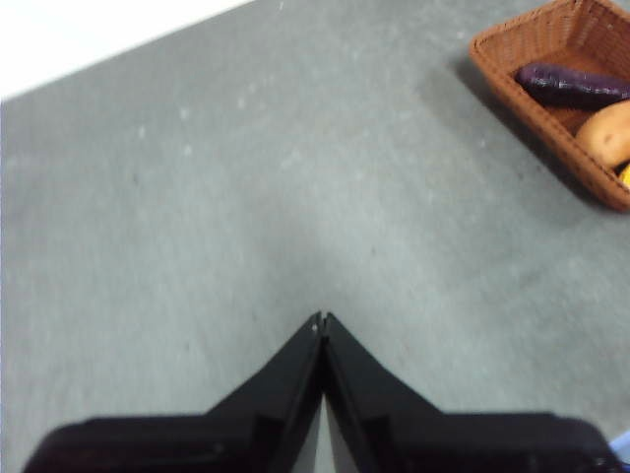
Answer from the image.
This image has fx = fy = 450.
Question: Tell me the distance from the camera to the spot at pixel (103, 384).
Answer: 44.8 centimeters

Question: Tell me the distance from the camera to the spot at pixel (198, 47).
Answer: 70.6 centimeters

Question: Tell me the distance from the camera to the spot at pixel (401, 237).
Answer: 48.8 centimeters

